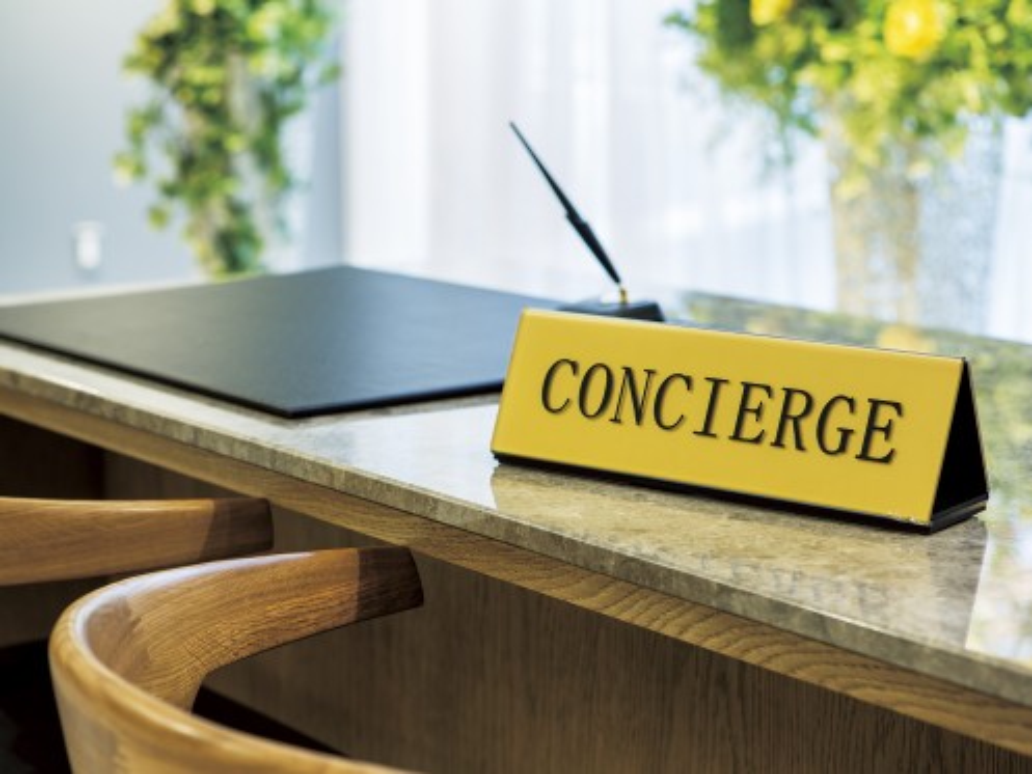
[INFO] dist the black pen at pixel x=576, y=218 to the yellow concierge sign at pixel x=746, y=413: 1.2 feet
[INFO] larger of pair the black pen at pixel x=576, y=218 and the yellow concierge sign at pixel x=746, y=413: the yellow concierge sign
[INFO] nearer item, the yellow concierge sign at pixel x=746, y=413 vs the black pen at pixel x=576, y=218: the yellow concierge sign
